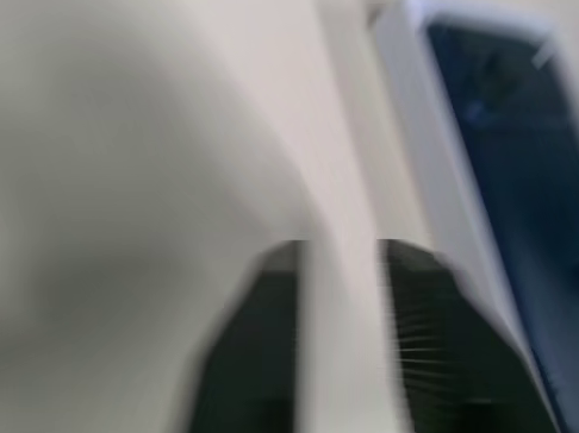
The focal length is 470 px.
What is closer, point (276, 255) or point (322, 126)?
point (276, 255)

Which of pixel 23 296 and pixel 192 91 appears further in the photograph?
pixel 192 91

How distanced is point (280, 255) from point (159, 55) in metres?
0.07

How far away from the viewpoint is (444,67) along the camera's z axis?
16.5 centimetres

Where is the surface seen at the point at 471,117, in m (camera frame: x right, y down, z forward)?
(0.064, -0.035, 0.163)

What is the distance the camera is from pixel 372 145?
0.16 metres

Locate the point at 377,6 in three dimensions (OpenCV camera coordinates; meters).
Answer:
(0.035, -0.084, 0.186)

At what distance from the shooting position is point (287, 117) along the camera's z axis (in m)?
0.15

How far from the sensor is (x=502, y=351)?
0.218 feet

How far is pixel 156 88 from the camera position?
12.8 centimetres

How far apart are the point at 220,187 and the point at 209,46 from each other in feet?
0.15

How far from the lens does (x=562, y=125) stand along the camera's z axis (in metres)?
0.19

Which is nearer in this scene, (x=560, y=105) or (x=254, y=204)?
(x=254, y=204)

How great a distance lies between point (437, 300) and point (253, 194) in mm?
70

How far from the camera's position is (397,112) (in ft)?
0.56

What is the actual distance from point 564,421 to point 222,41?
0.517 feet

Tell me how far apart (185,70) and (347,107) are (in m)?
0.06

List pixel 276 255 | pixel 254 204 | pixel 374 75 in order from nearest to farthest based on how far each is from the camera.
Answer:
pixel 276 255 < pixel 254 204 < pixel 374 75

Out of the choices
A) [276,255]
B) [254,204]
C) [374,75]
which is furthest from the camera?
[374,75]

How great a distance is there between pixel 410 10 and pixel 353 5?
2.6 cm

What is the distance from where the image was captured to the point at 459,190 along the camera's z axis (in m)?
0.15

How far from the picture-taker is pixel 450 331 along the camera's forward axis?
6.8cm

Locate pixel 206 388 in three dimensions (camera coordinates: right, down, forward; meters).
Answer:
(-0.011, 0.023, 0.064)
